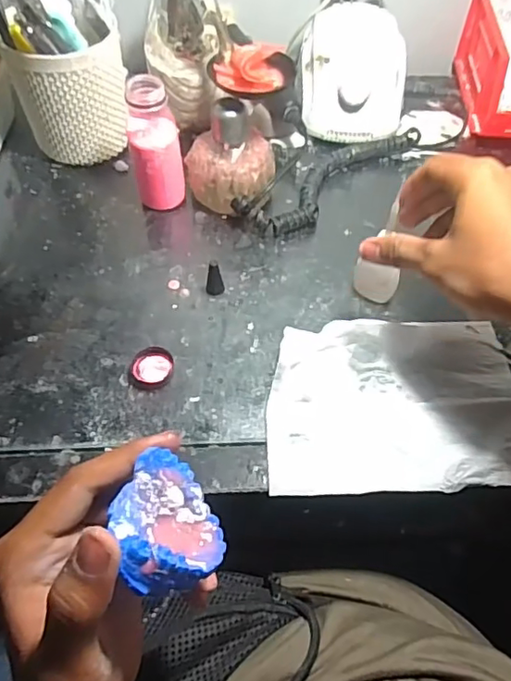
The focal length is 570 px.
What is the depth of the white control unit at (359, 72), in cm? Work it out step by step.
Endpoints: (353, 1), (353, 144)
True size ≈ 14.6 cm
Size in the image = 144 − 1 = 143 px
Distance = focal length × true size ÷ size in the image = 570 × 14.6 ÷ 143 = 58.2 cm
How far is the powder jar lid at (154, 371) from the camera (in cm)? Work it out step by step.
Endpoints: (128, 369), (174, 369)
True size ≈ 3.4 cm
Size in the image = 174 − 128 = 46 px
Distance = focal length × true size ÷ size in the image = 570 × 3.4 ÷ 46 = 42.1 cm
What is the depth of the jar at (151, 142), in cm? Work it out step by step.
Endpoints: (144, 73), (162, 212)
True size ≈ 11.7 cm
Size in the image = √((162 − 144)² + (212 − 73)²) = 140 px
Distance = focal length × true size ÷ size in the image = 570 × 11.7 ÷ 140 = 47.6 cm
